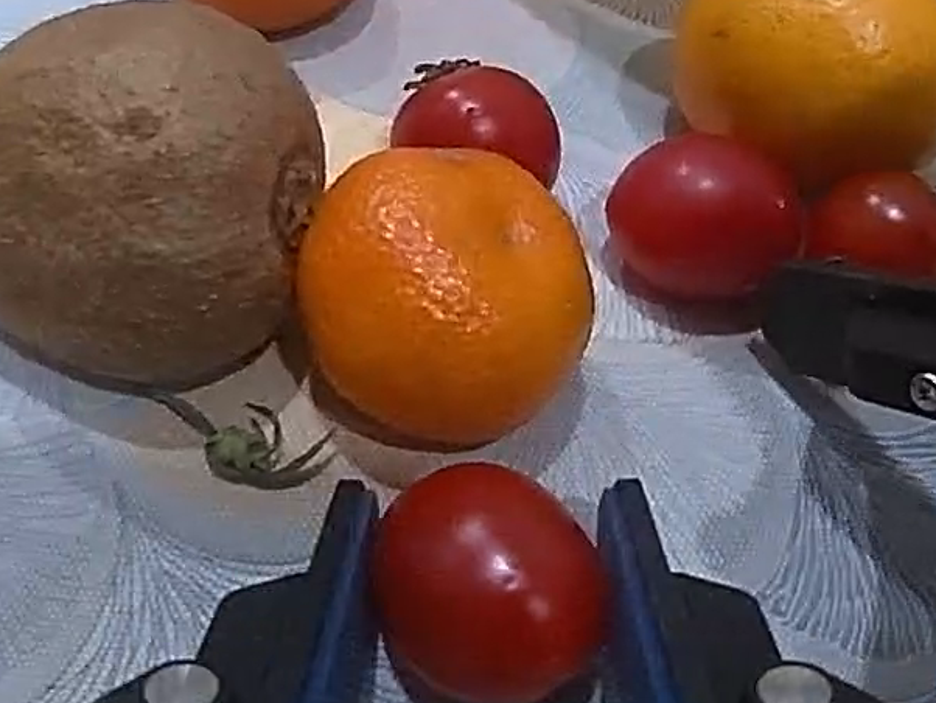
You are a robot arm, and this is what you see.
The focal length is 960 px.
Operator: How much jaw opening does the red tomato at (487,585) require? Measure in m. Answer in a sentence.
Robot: The real-world width of the red tomato at (487,585) is close to 0.027 meters.
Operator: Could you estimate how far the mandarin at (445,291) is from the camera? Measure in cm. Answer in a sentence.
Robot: The range from the camera to the mandarin at (445,291) is 11.9 centimeters.
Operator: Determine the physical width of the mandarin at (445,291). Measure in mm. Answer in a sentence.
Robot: To fit around the mandarin at (445,291), the fingers should spread 39 millimeters.
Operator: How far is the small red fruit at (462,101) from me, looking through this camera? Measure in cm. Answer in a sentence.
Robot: The estimated depth of the small red fruit at (462,101) from the camera is 15.2 centimeters.
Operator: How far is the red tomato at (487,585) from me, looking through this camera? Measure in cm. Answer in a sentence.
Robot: From where the picture was taken, the red tomato at (487,585) is about 10.3 centimeters away.
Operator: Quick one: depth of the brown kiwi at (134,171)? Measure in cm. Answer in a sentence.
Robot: The distance from the camera to the brown kiwi at (134,171) is 11.1 centimeters.
